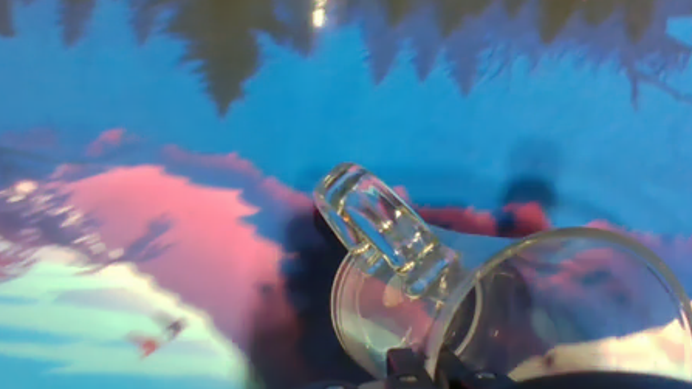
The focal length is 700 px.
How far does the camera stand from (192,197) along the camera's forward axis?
391 millimetres

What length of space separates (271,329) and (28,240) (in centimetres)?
14.8

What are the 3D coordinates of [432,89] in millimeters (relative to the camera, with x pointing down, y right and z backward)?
(-58, 47, -388)

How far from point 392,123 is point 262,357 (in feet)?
0.507

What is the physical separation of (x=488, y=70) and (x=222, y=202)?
6.45 inches

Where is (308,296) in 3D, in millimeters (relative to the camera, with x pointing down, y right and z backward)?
(59, -21, -402)

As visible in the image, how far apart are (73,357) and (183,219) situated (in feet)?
0.346

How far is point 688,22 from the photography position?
1.273 ft

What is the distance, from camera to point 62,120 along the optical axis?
38.2 centimetres

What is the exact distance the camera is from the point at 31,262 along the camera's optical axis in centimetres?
39.3

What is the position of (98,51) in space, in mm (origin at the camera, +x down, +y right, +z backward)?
(-78, -135, -377)

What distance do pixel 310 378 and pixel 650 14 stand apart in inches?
10.80

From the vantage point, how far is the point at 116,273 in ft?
1.298

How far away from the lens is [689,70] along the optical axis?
39.2 centimetres

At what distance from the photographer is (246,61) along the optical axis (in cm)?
38.2

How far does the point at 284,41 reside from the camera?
0.381 m

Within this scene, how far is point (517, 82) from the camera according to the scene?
38.9 cm

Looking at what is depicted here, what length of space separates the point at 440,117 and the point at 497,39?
0.166 ft
